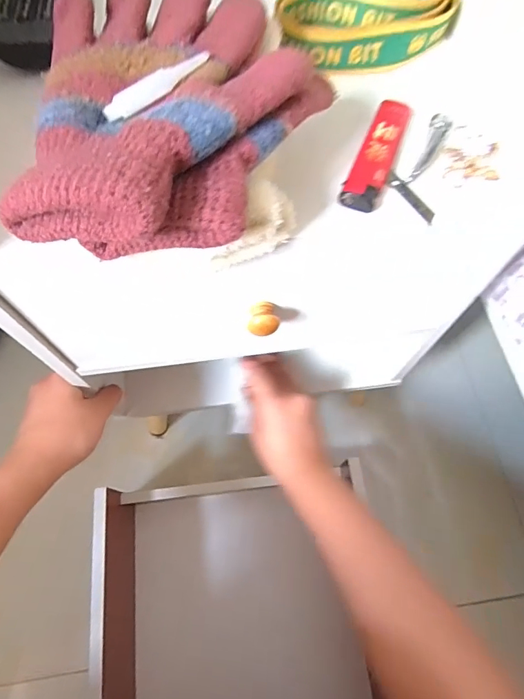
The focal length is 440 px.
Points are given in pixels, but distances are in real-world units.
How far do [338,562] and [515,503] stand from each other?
1.186 feet

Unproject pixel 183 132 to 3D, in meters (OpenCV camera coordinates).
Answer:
(-0.029, -0.081, 0.162)

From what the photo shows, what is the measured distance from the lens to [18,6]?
10.62 inches

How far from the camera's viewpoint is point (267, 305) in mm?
293

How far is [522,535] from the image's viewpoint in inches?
22.27

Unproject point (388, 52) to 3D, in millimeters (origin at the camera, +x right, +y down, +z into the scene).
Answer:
(78, -184, 270)

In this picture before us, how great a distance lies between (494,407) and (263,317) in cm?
46.6

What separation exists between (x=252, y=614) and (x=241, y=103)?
24.28 inches

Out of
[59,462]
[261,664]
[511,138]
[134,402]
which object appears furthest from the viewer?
[261,664]

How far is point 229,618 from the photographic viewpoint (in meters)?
0.588

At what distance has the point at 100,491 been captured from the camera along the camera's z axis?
0.454 m

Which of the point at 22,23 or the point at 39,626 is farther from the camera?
the point at 39,626

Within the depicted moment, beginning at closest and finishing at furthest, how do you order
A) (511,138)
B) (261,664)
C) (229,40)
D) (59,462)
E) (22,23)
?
(229,40) < (511,138) < (22,23) < (59,462) < (261,664)

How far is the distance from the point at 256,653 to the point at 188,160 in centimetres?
61.9

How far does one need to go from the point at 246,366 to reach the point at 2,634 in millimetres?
498

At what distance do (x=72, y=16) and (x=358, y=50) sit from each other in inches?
6.38

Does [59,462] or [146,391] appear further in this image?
[146,391]

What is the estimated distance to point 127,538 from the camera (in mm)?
513

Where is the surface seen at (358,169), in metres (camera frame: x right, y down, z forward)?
(0.052, -0.098, 0.236)

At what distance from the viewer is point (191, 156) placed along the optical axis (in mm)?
168

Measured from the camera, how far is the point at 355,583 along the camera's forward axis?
32.9cm

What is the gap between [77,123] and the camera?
7.30 inches

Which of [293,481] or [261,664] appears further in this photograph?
[261,664]
